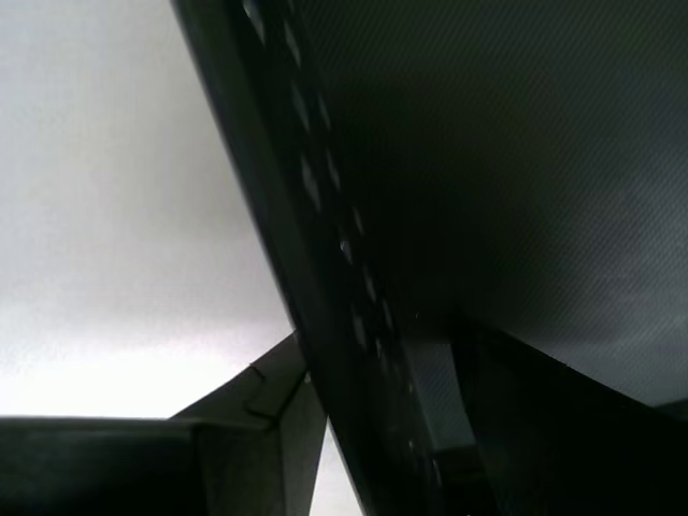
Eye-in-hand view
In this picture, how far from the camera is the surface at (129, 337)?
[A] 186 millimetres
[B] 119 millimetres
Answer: B
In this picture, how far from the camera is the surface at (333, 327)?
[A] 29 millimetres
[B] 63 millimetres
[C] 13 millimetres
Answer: B
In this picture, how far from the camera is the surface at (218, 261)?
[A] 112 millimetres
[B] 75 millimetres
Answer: A
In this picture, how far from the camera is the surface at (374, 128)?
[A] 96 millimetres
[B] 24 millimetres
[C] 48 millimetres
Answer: A
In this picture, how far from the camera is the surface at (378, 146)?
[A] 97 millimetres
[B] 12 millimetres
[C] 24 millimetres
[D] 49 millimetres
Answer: A
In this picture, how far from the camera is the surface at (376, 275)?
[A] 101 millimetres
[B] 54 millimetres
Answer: A
